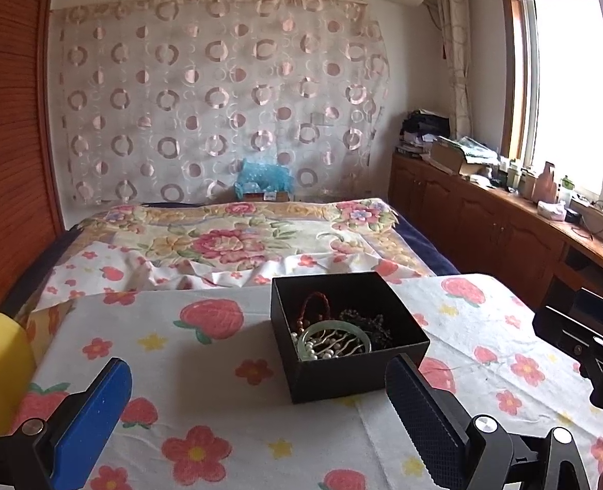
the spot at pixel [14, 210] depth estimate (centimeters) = 71.7
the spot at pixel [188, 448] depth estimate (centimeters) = 20.2
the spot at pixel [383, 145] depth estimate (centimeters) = 226.4
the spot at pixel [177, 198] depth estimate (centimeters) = 205.2
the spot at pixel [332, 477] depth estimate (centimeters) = 19.5
